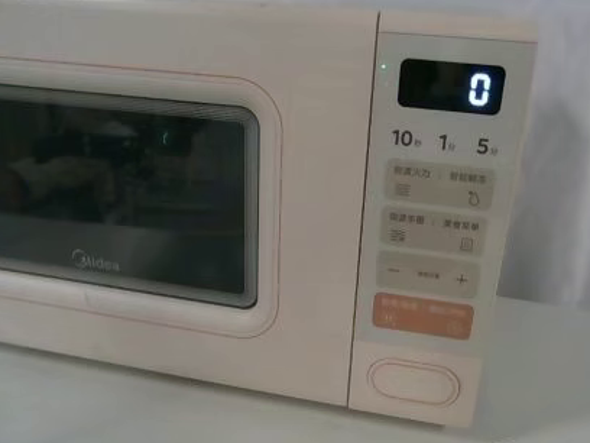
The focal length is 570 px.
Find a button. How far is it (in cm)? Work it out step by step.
Pixel: (402, 380)
Opposite edges: (368, 373), (459, 390)
Apparent span = √((459 − 368)² + (390 − 373)²) = 93 px
Physical span ≈ 5.8 cm
Depth = focal length × physical span ÷ apparent span = 570 × 5.8 ÷ 93 = 35.5 cm
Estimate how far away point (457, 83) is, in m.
0.289
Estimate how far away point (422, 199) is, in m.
0.315
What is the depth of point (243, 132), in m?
0.325
